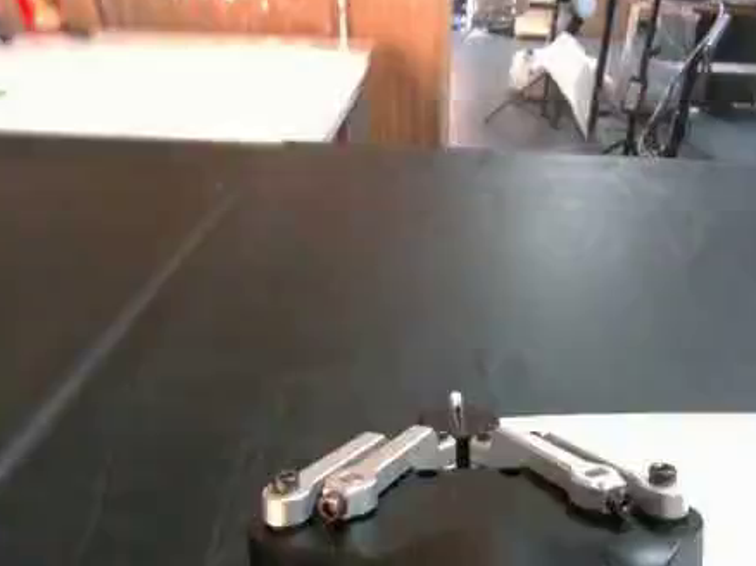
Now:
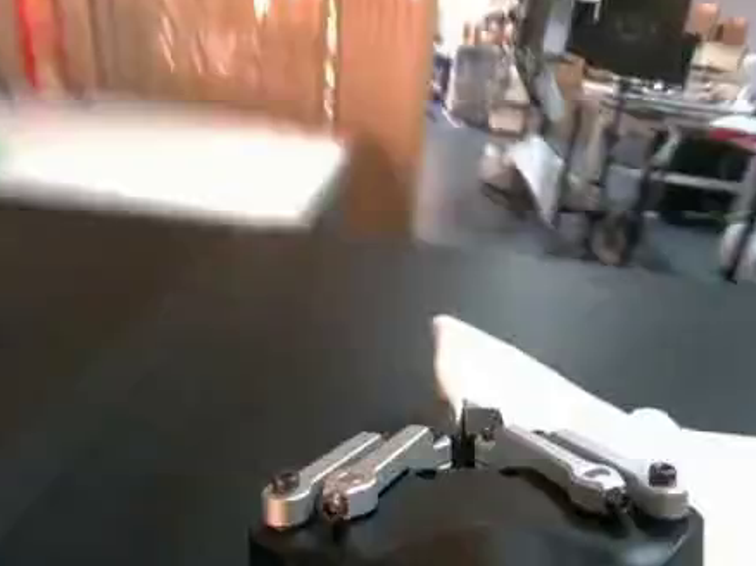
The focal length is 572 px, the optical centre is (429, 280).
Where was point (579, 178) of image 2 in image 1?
[613, 78]
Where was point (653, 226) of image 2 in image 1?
[699, 122]
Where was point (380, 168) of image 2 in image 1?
[402, 83]
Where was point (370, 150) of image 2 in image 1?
[390, 64]
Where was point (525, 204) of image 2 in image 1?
[558, 111]
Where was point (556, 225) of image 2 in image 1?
[592, 130]
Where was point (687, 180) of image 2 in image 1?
[735, 68]
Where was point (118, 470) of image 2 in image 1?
[135, 428]
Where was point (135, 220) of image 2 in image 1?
[143, 154]
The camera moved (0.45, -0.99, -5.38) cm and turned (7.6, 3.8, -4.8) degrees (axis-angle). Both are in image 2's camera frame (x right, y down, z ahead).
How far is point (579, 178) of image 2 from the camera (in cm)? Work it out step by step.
Same point in image 1: (613, 78)
Lens distortion: small
With the camera's turn undone = (613, 78) rotated by (-7.6, -3.8, 4.8) degrees = (579, 176)
Disparity in y = 176 - 178 = -2 px, too small to triangulate
Depth by eye ≈ 368.7 cm
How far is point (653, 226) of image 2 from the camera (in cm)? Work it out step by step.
Same point in image 1: (699, 122)
Lens distortion: small
With the camera's turn undone = (699, 122) rotated by (-7.6, -3.8, 4.8) degrees = (657, 225)
Disparity in x = 657 - 653 = 4 px, too small to triangulate
Depth by eye ≈ 359.9 cm
